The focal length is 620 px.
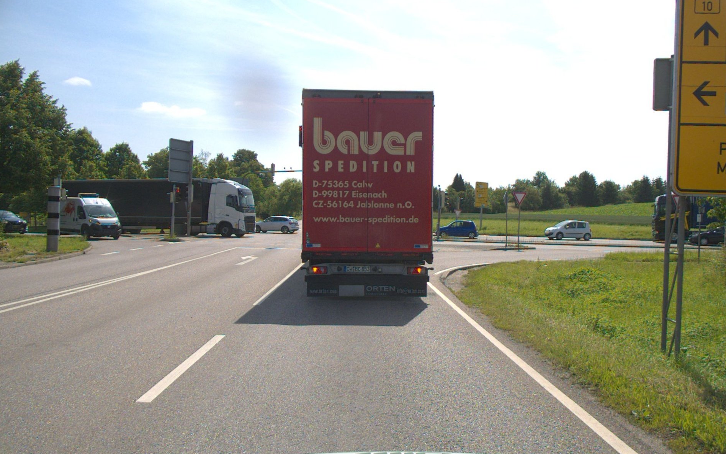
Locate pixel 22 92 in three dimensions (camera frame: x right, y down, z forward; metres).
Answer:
(-20.50, -7.70, 37.47)

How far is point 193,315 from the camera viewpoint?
994cm

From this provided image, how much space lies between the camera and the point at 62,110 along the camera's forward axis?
38.5 metres

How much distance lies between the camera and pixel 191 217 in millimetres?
44616

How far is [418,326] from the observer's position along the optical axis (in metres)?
9.20

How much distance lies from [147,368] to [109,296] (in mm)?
6291

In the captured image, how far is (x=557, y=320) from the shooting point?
10.2 metres

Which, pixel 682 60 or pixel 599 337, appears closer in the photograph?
pixel 682 60

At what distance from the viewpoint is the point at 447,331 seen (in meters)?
8.82

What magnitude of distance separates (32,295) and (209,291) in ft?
11.1

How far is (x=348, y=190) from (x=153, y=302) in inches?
162

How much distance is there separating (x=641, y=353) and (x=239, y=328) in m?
5.37

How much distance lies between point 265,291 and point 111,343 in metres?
5.83

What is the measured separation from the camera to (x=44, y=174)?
118 ft

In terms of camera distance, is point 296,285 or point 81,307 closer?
point 81,307

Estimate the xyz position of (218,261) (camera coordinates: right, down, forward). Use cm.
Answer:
(-516, 118, 2215)

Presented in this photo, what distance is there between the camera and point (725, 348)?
856 centimetres

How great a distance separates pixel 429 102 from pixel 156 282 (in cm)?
784

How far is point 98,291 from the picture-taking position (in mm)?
12922

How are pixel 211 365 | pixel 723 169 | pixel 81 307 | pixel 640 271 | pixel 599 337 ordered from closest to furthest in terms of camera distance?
1. pixel 211 365
2. pixel 723 169
3. pixel 599 337
4. pixel 81 307
5. pixel 640 271

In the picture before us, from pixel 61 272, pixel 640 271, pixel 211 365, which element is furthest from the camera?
pixel 640 271

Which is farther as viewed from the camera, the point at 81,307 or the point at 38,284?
the point at 38,284

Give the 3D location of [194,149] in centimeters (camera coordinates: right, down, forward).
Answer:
(-1166, -507, 4287)
